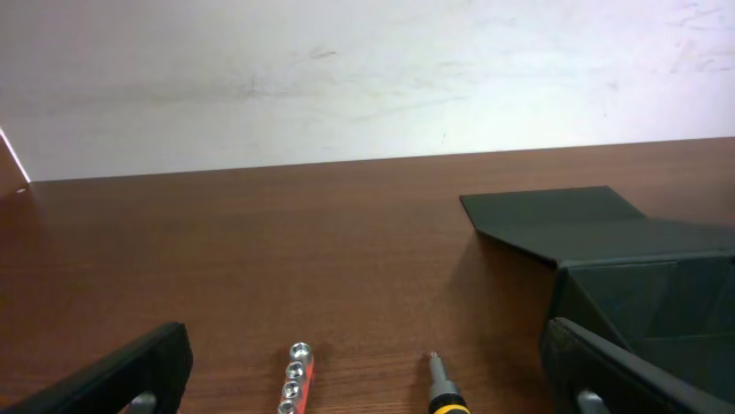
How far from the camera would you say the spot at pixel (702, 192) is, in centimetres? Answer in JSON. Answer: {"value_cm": 48.3}
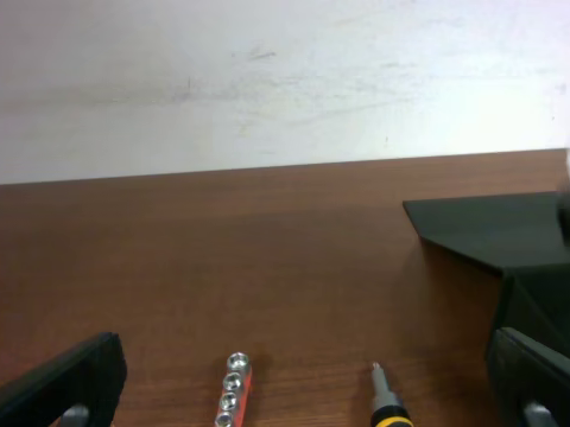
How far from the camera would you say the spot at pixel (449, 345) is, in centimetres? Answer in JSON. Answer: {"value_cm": 29.7}
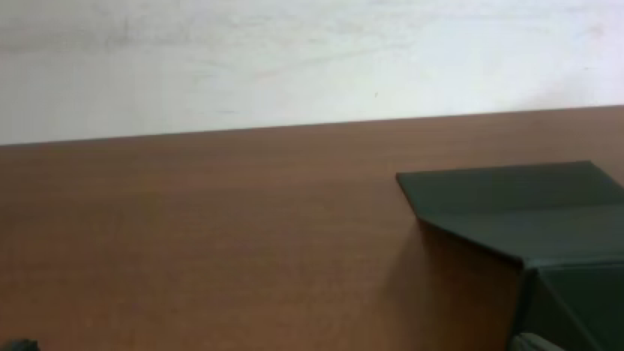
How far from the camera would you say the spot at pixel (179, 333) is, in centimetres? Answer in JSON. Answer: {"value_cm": 32.3}
